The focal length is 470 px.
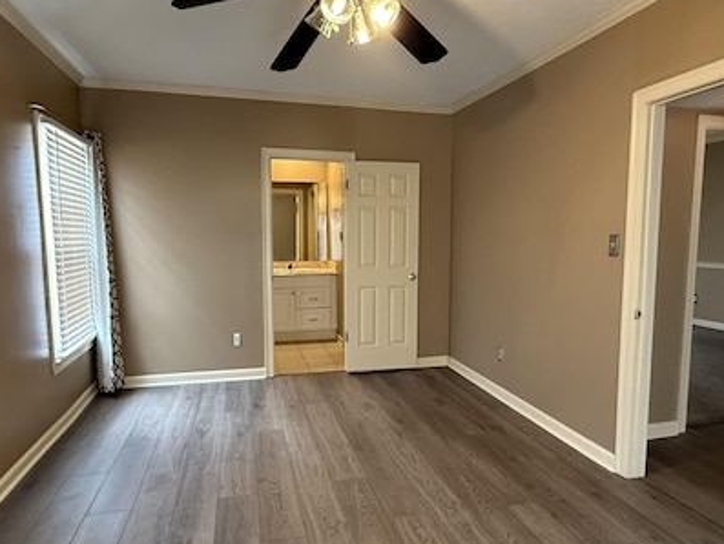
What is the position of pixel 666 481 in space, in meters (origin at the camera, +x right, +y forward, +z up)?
(1.72, 2.65, -1.18)

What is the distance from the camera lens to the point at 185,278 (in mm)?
4203

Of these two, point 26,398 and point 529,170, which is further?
point 529,170

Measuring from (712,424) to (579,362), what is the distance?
135 centimetres

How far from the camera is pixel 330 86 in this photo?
4033 millimetres

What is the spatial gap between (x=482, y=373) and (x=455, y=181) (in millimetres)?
1895

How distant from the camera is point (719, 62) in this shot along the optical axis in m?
2.10

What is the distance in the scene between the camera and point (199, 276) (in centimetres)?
424

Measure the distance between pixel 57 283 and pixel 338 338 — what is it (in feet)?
11.8

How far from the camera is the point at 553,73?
321 centimetres

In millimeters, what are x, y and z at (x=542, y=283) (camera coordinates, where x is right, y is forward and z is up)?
(1300, 3389, -88)

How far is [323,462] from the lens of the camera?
2859mm

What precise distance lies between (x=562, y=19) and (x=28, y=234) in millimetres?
3363

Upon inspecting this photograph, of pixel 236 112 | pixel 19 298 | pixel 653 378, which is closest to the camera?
pixel 19 298

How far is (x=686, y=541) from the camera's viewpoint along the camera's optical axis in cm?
213

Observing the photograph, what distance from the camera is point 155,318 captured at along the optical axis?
4.16 meters

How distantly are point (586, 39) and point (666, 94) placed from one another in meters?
0.76

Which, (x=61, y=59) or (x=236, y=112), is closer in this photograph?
(x=61, y=59)

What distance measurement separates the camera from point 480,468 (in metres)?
2.80

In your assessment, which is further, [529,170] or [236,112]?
[236,112]

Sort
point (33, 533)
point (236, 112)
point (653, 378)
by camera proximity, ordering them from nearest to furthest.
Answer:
point (33, 533) < point (653, 378) < point (236, 112)

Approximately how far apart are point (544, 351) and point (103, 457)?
3.01 metres

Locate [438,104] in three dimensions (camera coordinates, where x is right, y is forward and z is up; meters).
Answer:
(0.75, 4.64, 1.64)
